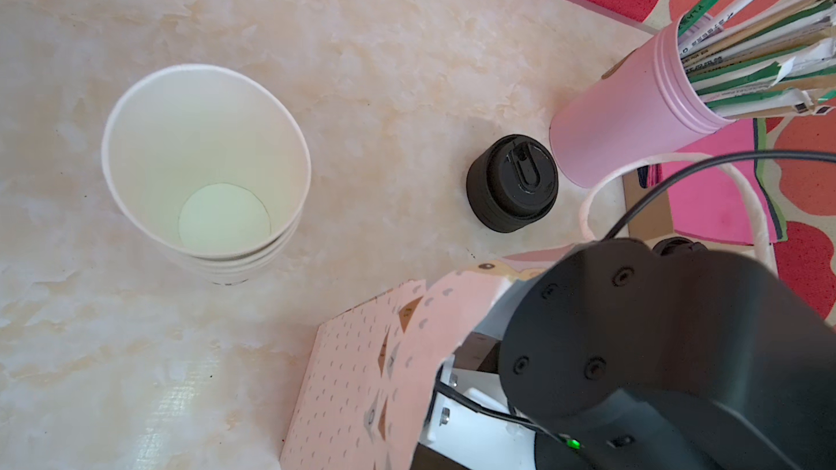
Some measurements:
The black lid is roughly ninety-three millimetres across.
